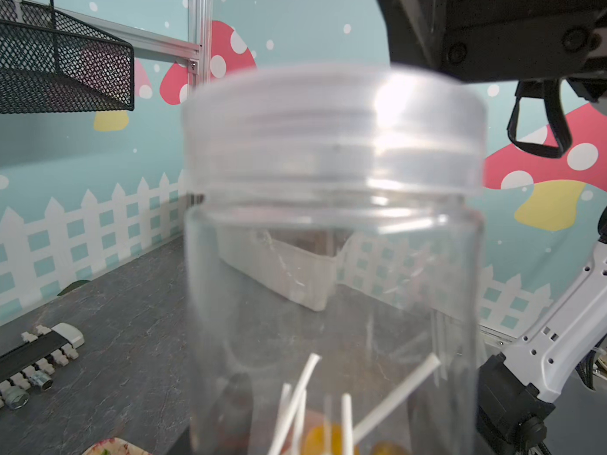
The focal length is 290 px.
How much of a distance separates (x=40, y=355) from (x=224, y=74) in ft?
2.081

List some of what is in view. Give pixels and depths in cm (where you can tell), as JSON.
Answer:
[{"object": "candies", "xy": [334, 452], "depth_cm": 4.9}, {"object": "clear cap", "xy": [334, 122]}]

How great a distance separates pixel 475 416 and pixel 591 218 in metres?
0.450

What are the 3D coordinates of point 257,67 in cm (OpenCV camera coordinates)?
(-10.6, -35.9, 70.9)

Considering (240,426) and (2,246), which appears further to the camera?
(2,246)

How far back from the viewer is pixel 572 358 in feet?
1.046

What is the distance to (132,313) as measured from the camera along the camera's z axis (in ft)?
1.822

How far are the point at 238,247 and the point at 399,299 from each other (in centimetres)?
10.3

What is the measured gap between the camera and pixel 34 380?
0.418m

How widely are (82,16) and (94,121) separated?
0.528ft

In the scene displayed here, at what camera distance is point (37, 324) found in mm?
507

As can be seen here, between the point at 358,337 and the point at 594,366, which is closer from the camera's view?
the point at 358,337

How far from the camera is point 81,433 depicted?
0.380 metres

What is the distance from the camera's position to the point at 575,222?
0.547 metres

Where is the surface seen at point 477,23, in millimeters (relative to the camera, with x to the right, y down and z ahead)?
(72, -79, 115)

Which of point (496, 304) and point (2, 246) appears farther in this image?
point (496, 304)

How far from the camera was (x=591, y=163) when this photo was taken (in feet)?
1.668

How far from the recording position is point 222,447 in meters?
0.068
